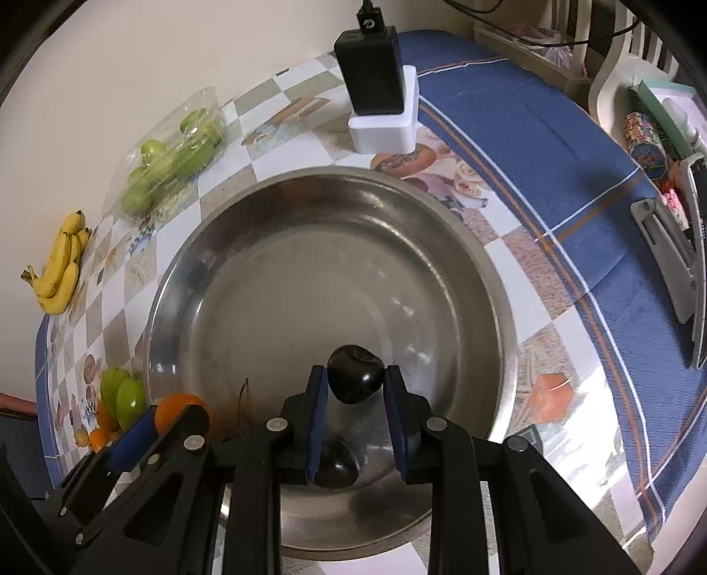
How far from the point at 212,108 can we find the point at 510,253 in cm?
30.4

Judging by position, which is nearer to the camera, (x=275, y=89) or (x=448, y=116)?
(x=448, y=116)

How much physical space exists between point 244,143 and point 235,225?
13.9cm

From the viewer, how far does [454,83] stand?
8.01 inches

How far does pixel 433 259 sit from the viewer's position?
0.479 feet

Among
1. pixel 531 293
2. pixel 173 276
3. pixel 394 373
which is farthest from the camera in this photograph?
pixel 173 276

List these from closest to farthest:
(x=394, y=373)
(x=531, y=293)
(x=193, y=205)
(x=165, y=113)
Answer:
(x=394, y=373), (x=531, y=293), (x=193, y=205), (x=165, y=113)

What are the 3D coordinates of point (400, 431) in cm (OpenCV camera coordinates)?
(1.5, 4.0, 7.7)

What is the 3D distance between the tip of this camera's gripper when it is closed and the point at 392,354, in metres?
0.031

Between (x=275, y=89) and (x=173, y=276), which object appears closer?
(x=173, y=276)

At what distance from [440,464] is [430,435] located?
11mm

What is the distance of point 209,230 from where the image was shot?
0.174 meters

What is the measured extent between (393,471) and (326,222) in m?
0.163

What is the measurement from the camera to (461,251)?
0.414ft

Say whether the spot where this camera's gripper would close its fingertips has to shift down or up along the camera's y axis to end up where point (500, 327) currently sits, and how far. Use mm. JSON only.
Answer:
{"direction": "up", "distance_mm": 26}

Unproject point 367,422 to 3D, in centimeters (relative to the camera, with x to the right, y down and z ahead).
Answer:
(0.9, 6.7, 14.4)

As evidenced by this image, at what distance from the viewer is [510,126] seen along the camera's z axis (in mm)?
174

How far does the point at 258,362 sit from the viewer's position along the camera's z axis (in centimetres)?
16.9

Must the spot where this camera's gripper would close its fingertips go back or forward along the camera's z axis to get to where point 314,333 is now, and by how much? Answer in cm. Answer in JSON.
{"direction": "forward", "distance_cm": 3.6}

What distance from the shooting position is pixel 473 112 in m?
0.186

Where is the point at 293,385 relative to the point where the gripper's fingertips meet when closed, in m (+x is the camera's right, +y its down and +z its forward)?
(-0.037, 0.014, 0.030)

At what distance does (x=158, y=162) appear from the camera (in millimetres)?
201

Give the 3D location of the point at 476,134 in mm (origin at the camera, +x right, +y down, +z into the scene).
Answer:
(105, -143, 178)

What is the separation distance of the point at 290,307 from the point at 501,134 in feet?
0.737

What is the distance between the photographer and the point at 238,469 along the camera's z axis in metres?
0.055

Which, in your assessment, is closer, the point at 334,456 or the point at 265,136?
the point at 334,456

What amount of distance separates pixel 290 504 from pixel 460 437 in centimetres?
12.9
